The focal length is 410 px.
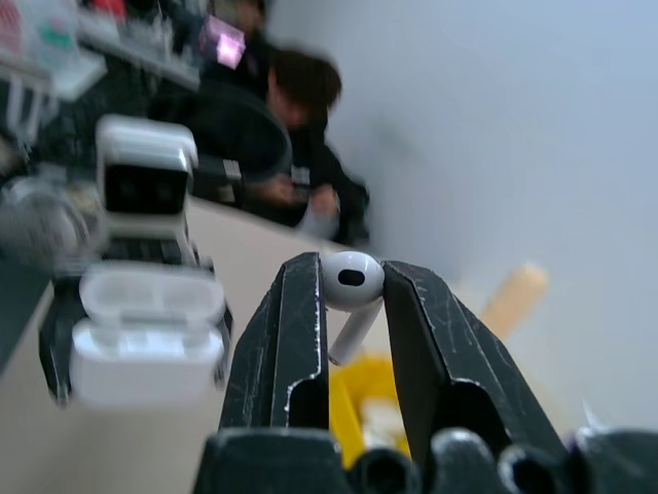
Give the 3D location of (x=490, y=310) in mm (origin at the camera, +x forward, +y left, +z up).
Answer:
(634, -261, -100)

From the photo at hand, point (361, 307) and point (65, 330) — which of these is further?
point (65, 330)

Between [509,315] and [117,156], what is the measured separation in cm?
62.4

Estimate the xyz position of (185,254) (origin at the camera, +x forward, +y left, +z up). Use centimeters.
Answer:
(20.5, 7.0, -0.4)

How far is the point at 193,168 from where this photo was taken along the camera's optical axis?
203 mm

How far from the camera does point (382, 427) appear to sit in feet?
1.326

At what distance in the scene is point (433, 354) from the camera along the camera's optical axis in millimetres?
62

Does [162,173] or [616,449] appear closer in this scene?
[616,449]

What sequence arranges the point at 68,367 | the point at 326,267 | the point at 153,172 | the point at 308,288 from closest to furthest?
1. the point at 308,288
2. the point at 326,267
3. the point at 68,367
4. the point at 153,172

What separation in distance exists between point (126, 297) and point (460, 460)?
131mm

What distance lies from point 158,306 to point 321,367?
108 millimetres

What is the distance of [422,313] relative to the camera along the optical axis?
0.070 metres

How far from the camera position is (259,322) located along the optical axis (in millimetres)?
68

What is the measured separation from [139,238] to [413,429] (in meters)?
0.172

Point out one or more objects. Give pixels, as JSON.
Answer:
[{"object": "person", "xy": [299, 103]}]

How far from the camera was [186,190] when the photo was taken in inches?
7.91

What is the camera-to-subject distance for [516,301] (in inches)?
24.89

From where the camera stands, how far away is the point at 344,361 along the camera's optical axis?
120 millimetres
